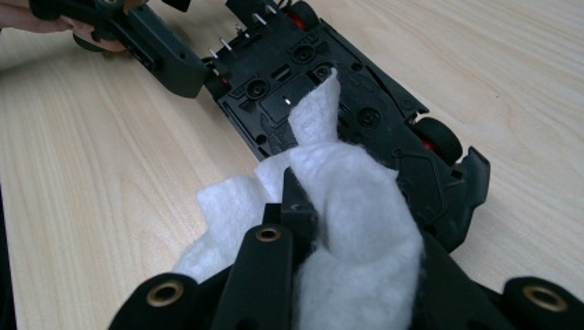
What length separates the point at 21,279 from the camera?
151mm

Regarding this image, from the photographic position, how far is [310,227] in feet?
0.250

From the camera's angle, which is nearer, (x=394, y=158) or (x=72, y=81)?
(x=394, y=158)

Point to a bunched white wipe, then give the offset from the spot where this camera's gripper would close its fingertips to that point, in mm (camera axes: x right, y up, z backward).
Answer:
(351, 200), offset (6, -2, 36)

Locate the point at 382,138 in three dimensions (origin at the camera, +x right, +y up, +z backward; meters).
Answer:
(0.029, 0.009, -0.096)

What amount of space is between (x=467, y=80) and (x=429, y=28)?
49 mm

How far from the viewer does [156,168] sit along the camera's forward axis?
0.172 metres

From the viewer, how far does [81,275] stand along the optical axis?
0.480 ft

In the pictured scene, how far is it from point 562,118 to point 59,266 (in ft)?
0.844

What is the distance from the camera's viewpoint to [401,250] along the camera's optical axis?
0.213ft

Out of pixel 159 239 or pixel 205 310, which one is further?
pixel 159 239

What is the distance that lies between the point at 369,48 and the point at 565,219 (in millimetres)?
133

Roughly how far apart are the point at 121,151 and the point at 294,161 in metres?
0.141

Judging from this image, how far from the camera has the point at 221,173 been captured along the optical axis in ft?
0.531

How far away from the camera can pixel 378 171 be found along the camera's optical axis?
80 mm

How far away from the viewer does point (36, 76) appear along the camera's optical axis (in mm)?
246

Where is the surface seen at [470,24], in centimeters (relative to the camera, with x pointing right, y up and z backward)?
(11.0, 8.7, -18.3)

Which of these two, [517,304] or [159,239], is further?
[159,239]
